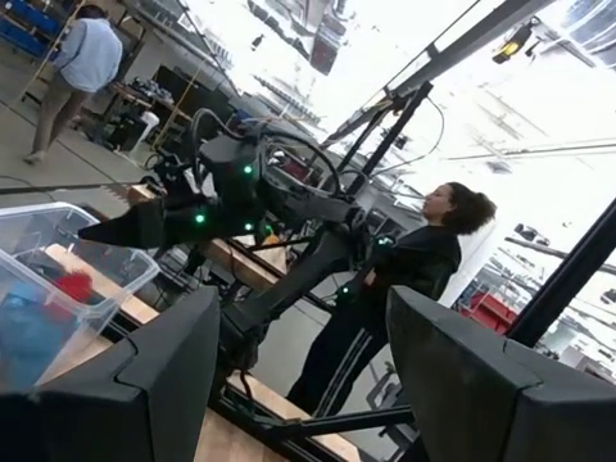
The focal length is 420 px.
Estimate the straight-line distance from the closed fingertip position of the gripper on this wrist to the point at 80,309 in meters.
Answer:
0.399

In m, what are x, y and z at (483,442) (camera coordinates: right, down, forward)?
(0.028, 0.035, 0.070)

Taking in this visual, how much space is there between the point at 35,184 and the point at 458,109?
4.050 meters

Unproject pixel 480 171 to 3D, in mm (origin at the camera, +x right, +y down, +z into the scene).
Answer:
(1824, -636, 4607)

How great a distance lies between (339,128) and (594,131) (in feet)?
7.936

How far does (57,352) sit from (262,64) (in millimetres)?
4934

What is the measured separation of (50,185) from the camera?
10.936ft

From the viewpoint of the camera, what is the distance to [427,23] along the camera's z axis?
3311 mm

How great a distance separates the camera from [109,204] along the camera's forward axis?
3.798 meters

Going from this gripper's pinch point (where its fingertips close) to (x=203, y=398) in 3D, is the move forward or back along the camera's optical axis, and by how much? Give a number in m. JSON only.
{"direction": "back", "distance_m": 0.022}

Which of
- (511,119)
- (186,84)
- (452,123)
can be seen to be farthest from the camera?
(186,84)

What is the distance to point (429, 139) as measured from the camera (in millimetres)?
4566

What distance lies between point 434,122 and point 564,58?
5.516 feet

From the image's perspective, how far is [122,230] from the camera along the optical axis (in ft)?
1.499

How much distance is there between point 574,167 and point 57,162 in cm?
494.4

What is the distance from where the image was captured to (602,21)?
214.6cm

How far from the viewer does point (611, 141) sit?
3521 mm

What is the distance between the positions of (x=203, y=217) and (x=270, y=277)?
129.5cm

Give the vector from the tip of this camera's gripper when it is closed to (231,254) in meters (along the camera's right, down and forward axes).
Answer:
(-0.320, 0.078, 1.602)

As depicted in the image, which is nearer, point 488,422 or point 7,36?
point 488,422

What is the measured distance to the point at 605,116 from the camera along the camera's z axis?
3.243 metres

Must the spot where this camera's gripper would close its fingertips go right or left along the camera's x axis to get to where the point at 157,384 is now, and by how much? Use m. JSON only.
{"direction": "left", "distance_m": 0.022}

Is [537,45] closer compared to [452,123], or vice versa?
[537,45]

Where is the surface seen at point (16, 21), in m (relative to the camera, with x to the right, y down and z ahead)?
(-3.311, -2.388, 4.404)

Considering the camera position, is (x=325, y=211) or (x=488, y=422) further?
(x=325, y=211)

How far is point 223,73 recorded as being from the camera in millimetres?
4949

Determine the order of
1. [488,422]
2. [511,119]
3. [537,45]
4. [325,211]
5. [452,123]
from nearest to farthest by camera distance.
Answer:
[488,422]
[325,211]
[537,45]
[511,119]
[452,123]
